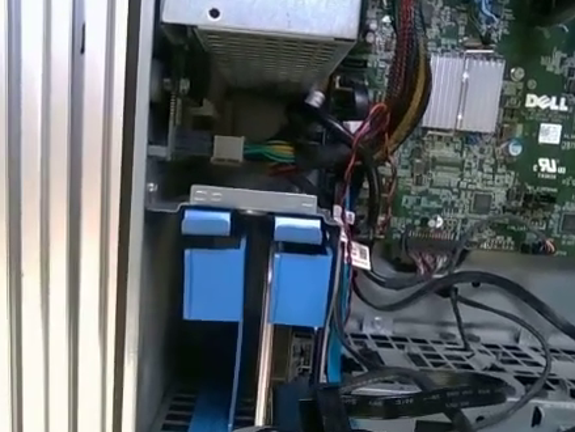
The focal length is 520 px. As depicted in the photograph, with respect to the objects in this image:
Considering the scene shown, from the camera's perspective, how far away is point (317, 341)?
195 mm

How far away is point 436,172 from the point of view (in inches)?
12.75

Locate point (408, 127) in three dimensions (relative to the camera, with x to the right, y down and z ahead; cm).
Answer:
(5.9, -4.3, 26.0)

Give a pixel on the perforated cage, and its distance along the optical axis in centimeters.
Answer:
(474, 359), 30.9 centimeters

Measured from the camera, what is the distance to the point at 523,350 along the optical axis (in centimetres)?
33.7

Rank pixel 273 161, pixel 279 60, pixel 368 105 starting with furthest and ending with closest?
pixel 368 105
pixel 273 161
pixel 279 60

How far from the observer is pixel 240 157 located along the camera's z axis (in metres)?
0.237

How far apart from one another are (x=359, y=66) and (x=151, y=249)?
0.599 feet

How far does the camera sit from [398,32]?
0.247m

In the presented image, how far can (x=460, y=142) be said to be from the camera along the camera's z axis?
12.71 inches

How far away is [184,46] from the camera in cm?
19.4

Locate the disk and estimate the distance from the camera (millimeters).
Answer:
[296,289], 185 millimeters

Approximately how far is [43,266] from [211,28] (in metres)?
0.232

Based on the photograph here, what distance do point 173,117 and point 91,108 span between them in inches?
6.24

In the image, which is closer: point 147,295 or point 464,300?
point 147,295

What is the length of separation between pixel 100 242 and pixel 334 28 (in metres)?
0.226

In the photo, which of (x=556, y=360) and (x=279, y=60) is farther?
(x=556, y=360)

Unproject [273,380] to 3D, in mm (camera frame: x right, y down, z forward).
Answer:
(-6, 63, 194)

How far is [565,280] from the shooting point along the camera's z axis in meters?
0.352
